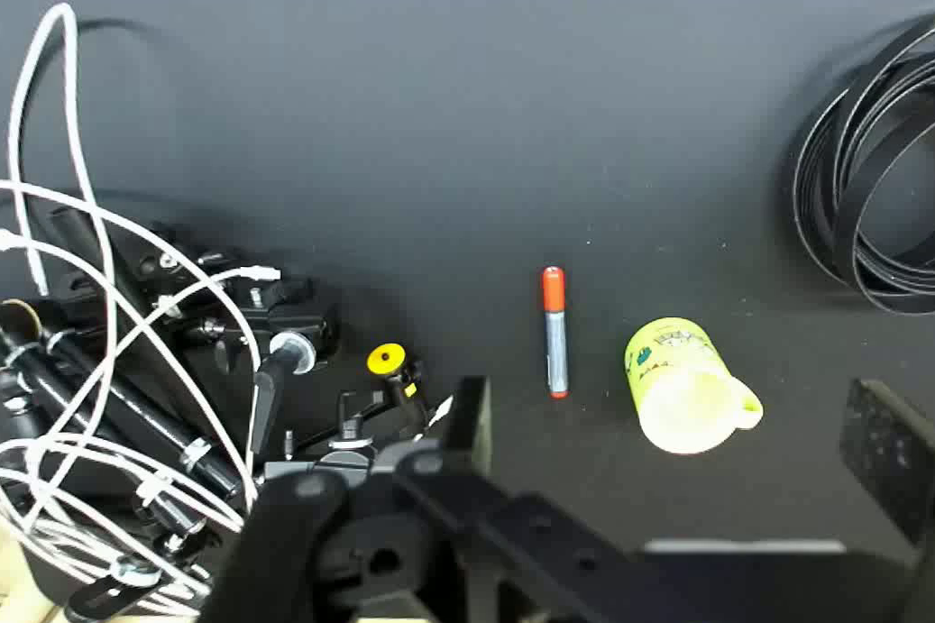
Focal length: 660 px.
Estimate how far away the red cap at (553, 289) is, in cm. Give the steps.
Real size ~ 4.1 cm
Edges: (553, 266), (553, 311)
Size in the image = 311 - 266 = 45 px
Distance = focal length * real size / size in the image = 660 * 4.1 / 45 = 60.1 cm
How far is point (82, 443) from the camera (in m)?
0.50
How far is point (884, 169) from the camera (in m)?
0.47
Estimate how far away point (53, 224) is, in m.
0.50
